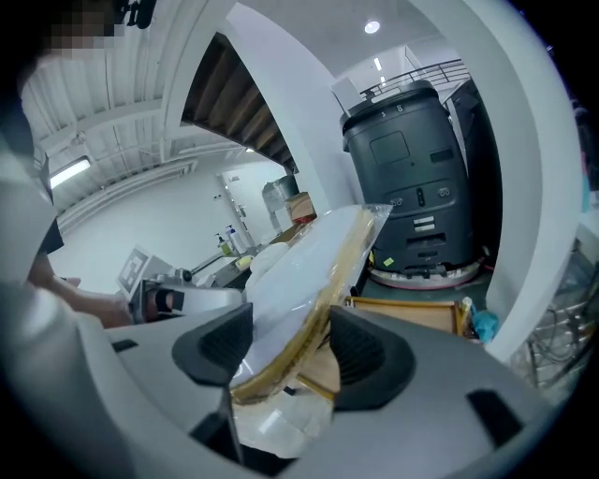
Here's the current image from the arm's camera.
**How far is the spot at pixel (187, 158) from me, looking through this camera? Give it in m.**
2.04 m

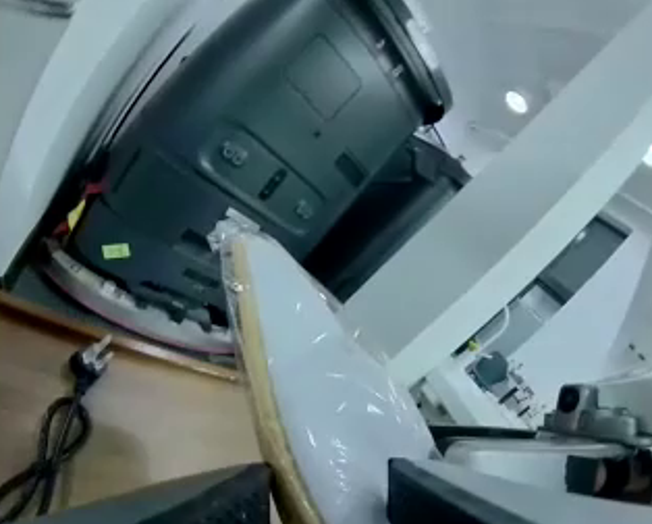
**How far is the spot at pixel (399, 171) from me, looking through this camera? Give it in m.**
1.14 m

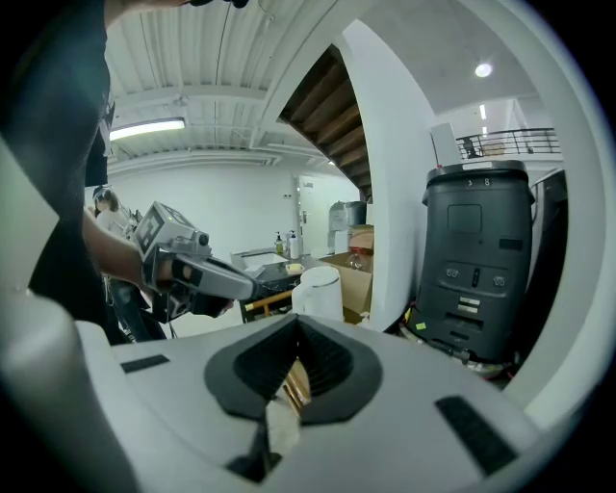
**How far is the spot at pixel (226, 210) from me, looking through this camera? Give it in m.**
2.68 m

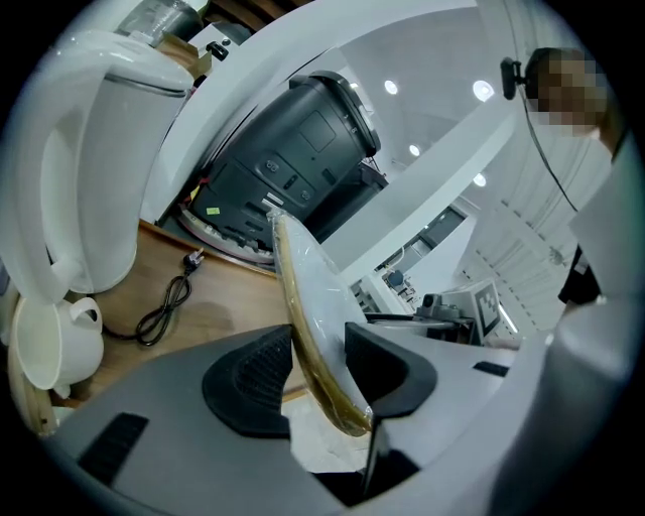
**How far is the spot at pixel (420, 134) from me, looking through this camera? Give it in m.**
3.68 m

